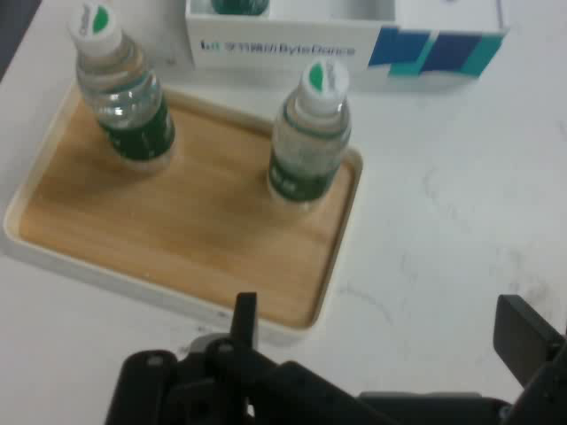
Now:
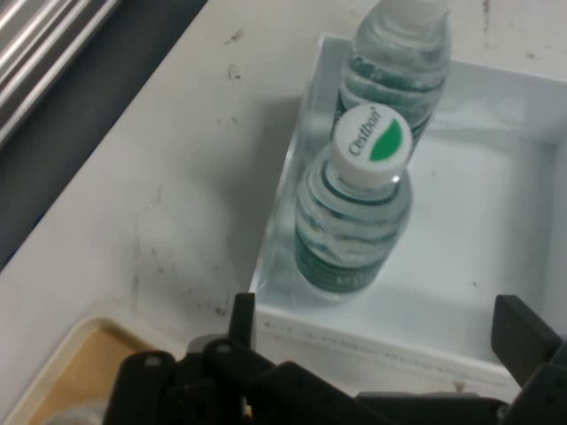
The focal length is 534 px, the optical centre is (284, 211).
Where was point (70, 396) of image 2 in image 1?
[78, 131]
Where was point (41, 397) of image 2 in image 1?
[58, 133]
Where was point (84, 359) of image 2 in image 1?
[82, 108]
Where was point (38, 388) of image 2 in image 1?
[55, 127]
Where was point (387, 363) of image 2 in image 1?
[281, 74]
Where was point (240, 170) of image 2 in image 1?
out of view
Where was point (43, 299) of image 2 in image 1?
[43, 80]
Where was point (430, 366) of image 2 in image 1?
[303, 58]
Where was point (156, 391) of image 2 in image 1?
on the gripper
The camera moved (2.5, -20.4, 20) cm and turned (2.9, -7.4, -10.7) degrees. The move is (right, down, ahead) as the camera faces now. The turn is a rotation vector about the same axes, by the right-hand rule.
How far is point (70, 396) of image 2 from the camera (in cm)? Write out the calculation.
Same point in image 1: (78, 131)
Lens distortion: small
Without the rotation = (78, 131) rotated by (-2.9, 7.4, 10.7) degrees = (170, 132)
Disparity in y = 132 - 396 = -264 px
Pixels from centre = 132 - 211 = -79 px
Depth = (focal length × move down - pixels from centre × move ahead) / disparity = (534 × (-20.4) - (-79) × 20) / (-264) = (-10893.6 - (-1580)) / (-264) = -9313.6 / (-264) = 35.3 cm
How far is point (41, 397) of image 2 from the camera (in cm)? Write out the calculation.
Same point in image 1: (58, 133)
Lens distortion: small
Without the rotation = (58, 133) rotated by (-2.9, 7.4, 10.7) degrees = (151, 131)
Disparity in y = 131 - 397 = -266 px
Pixels from centre = 131 - 211 = -80 px
Depth = (focal length × move down - pixels from centre × move ahead) / disparity = (534 × (-20.4) - (-80) × 20) / (-266) = (-10893.6 - (-1600)) / (-266) = -9293.6 / (-266) = 34.9 cm
